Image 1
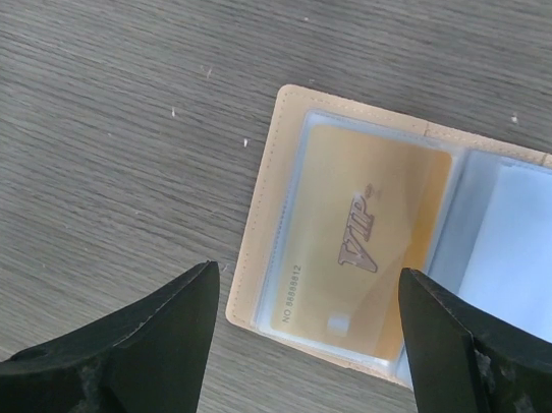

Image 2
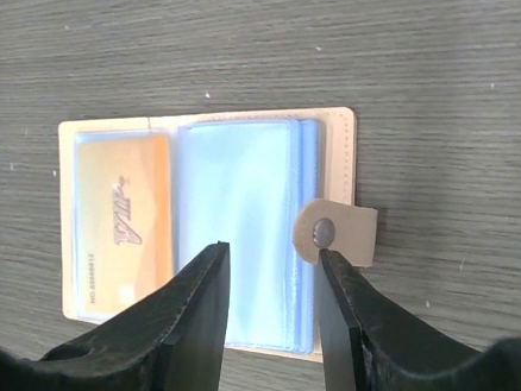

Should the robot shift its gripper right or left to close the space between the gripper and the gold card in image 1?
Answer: right
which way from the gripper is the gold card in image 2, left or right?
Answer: left
